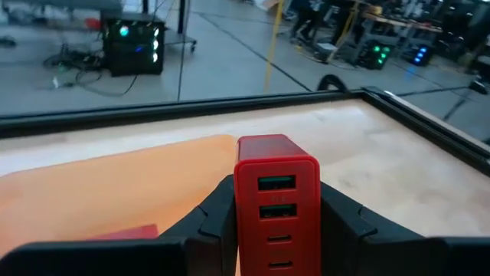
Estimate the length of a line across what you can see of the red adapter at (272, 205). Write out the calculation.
True size: about 2.7 cm
Opposite edges: (236, 205), (319, 205)
Size in pixels = 319 - 236 = 83 px
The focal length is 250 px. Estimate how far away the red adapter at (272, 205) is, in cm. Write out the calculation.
Depth = focal length * true size / size in pixels = 250 * 2.7 / 83 = 8.1 cm
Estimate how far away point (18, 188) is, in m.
0.166
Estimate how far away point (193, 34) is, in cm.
376.1
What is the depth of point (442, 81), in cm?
462.3
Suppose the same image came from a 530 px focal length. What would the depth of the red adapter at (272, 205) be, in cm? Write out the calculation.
Depth = focal length * true size / size in pixels = 530 * 2.7 / 83 = 17.2 cm
